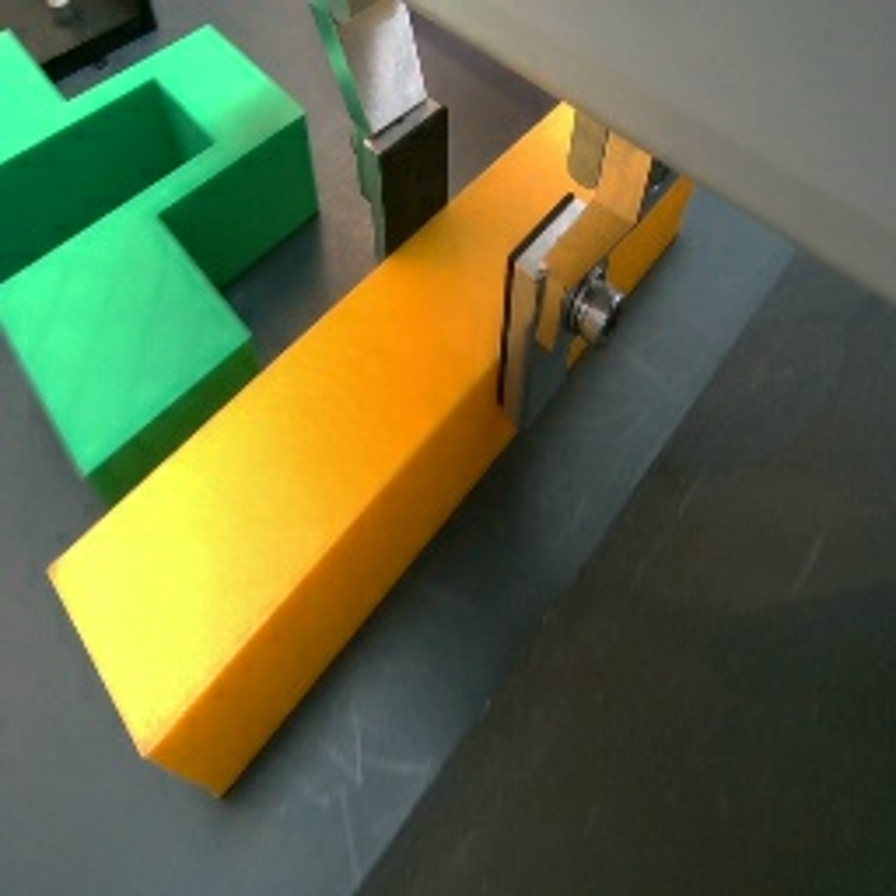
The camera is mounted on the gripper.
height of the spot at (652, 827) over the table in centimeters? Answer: Around 4.1 cm
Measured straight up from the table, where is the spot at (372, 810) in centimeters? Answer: Around 0.0 cm
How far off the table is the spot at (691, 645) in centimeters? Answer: Around 3.5 cm
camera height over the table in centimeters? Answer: Around 13.4 cm
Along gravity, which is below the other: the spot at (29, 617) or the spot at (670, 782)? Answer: The spot at (29, 617)
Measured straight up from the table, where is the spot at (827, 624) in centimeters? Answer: Around 4.9 cm
